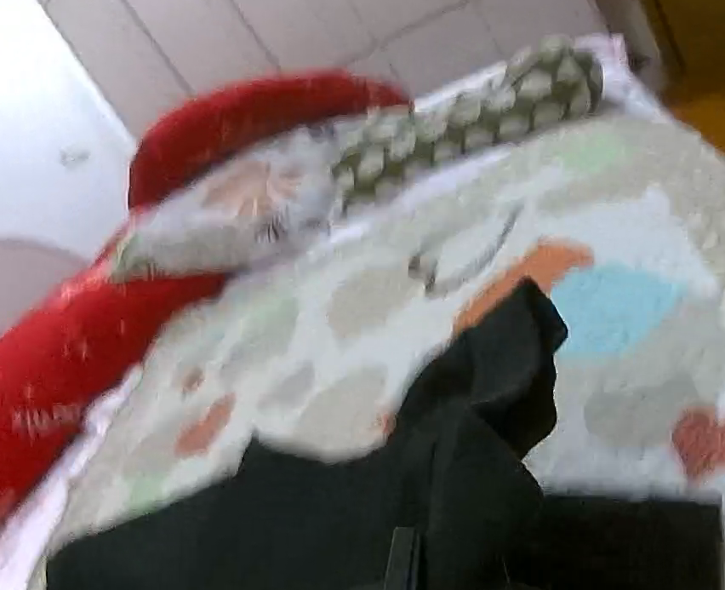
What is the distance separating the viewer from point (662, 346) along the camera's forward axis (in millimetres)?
254

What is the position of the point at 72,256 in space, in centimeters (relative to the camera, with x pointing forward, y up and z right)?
(194.1, 21.6, -119.4)

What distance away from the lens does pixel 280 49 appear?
2.13 m

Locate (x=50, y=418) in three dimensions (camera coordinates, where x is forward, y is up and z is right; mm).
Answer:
(808, -185, -568)

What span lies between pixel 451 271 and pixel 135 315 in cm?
63.0

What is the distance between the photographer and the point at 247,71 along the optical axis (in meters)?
2.21

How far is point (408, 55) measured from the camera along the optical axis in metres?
2.04

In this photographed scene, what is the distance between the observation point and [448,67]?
2028mm

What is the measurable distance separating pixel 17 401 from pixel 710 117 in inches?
95.88

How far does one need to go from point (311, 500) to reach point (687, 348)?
0.24 meters

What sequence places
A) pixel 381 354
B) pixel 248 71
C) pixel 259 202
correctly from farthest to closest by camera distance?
pixel 248 71
pixel 259 202
pixel 381 354

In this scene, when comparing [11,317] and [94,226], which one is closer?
[11,317]

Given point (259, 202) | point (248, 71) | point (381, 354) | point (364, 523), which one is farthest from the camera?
point (248, 71)

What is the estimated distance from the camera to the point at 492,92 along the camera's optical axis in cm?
68.0

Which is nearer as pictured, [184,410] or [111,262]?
[184,410]

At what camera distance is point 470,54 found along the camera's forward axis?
1969mm

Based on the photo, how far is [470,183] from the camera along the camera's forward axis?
633 millimetres

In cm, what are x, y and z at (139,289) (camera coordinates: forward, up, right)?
(88.6, 2.6, -40.0)

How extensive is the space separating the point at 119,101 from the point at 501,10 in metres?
1.84

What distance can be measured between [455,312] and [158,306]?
64.6 centimetres

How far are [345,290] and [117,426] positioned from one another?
0.40m

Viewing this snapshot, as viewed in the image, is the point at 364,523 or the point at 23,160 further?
the point at 23,160

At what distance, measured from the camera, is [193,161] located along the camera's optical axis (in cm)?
92.6
